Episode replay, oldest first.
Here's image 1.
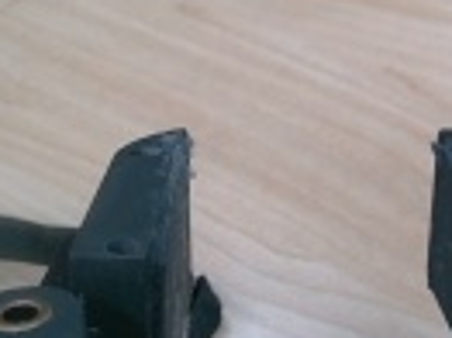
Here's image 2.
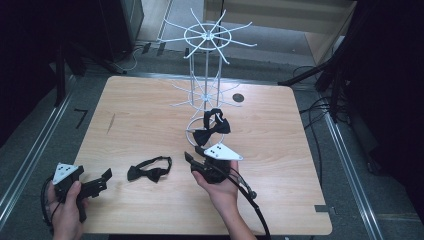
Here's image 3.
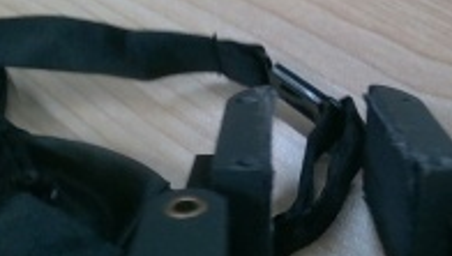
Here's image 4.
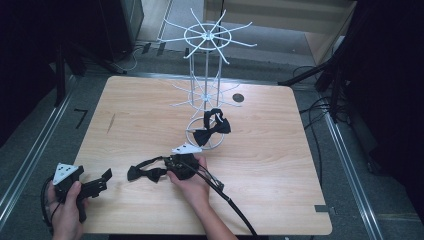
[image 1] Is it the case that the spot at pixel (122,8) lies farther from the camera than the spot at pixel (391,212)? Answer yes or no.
Yes

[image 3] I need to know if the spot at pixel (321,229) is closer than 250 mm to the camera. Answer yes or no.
Yes

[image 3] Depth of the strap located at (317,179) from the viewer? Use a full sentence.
In camera coordinates, the strap located at (317,179) has a depth of 95 mm.

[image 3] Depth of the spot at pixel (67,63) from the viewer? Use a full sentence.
The spot at pixel (67,63) lies at roughly 131 mm from the camera.

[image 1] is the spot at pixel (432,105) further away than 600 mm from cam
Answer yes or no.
No

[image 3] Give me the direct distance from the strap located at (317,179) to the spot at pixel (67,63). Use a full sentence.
The vector from the strap located at (317,179) to the spot at pixel (67,63) has a length of 72 mm.

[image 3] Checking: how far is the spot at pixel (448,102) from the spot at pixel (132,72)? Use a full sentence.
Measured point to point, the spot at pixel (448,102) and the spot at pixel (132,72) are 77 mm apart.

